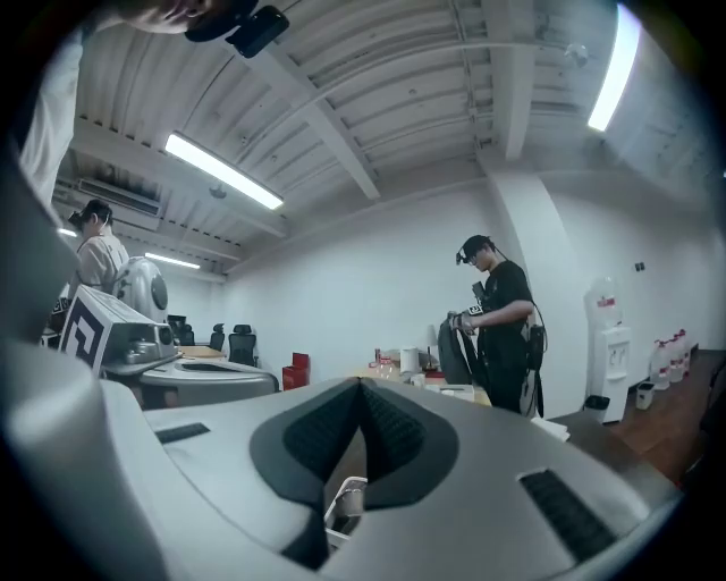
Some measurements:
Relative to the camera, the spot at x=297, y=294 sits at a depth of 2.31m.
The camera sees the spot at x=383, y=363 at a depth of 0.47m.
Of the spot at x=475, y=246 and the spot at x=343, y=153, the one with the larger depth is the spot at x=343, y=153.
The distance between the lens and the spot at x=489, y=149 is 1.25m.
The distance from the camera to the spot at x=216, y=289 is 3.65m.
